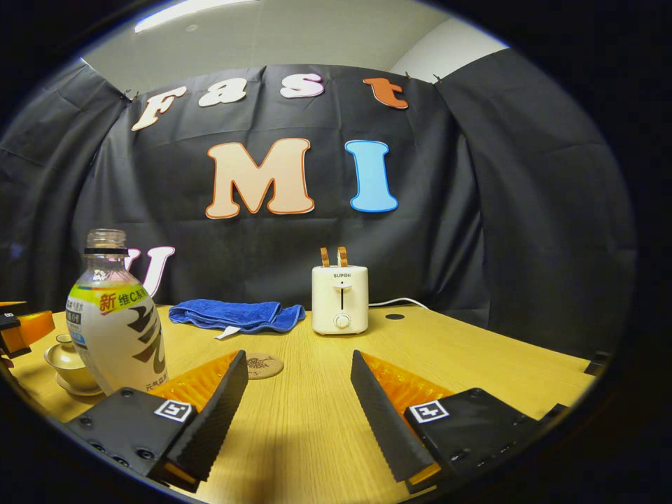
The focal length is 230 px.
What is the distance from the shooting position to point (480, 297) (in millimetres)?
846

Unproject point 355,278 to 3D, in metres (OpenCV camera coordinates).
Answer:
(0.044, 0.068, 0.497)

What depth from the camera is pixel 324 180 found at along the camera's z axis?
748mm

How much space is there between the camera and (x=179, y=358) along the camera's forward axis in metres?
0.286

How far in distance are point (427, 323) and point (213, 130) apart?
1073mm

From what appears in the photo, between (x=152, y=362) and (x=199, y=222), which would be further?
(x=199, y=222)

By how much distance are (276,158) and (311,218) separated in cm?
27.6

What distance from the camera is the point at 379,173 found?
0.773m

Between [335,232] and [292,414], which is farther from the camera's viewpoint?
[335,232]

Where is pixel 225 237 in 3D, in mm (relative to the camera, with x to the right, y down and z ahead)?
(-384, -60, 715)

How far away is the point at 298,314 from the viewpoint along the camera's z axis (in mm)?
648

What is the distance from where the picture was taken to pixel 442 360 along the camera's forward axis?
326 mm

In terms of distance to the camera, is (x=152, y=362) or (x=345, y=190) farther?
(x=345, y=190)

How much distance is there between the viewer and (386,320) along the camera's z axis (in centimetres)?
60.8

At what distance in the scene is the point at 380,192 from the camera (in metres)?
0.776

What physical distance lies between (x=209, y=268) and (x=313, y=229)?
0.416m

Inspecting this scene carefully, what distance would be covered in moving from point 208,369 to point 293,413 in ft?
0.563

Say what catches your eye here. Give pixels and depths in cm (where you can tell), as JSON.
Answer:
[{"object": "round coaster", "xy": [263, 365], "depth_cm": 31.2}, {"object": "bottle", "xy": [115, 325]}, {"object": "teacup", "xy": [68, 358]}]
